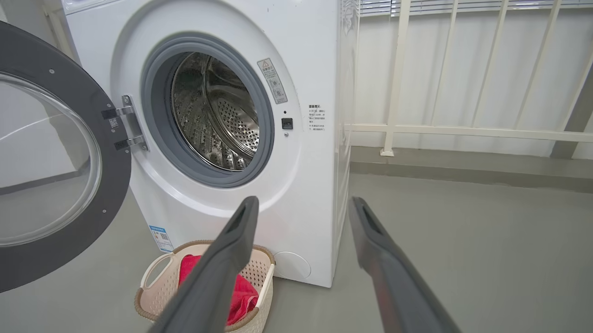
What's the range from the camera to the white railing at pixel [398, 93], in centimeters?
113.0 centimeters

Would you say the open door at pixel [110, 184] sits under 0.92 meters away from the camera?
yes

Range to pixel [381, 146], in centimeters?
136.0 centimeters

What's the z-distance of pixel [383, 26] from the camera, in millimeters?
1080 millimeters

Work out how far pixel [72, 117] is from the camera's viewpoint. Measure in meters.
0.434 meters

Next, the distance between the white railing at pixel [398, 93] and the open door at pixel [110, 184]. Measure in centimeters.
121.9 centimeters

